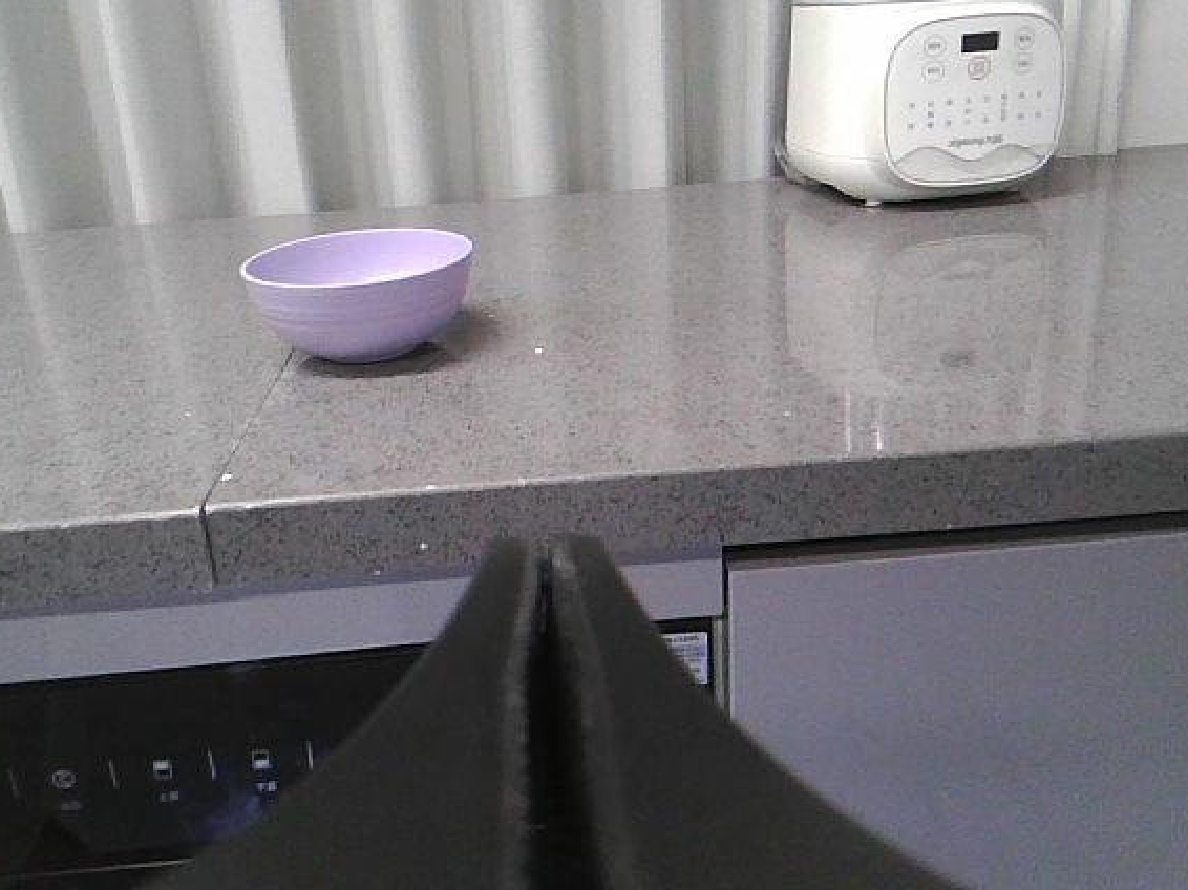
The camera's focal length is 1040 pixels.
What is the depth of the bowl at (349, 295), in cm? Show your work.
Physical span: about 11.9 cm
Endpoints: (250, 295), (462, 295)
Span in the image = 462 - 250 = 212 px
Distance from the camera = focal length * physical span / span in the image = 1040 * 11.9 / 212 = 58.4 cm
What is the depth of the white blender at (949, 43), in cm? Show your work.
Physical span: about 21.9 cm
Endpoints: (792, 43), (1061, 43)
Span in the image = 1061 - 792 = 269 px
Distance from the camera = focal length * physical span / span in the image = 1040 * 21.9 / 269 = 84.7 cm
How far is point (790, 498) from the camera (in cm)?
46.1
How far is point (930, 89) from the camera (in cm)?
83.3
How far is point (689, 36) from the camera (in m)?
1.063
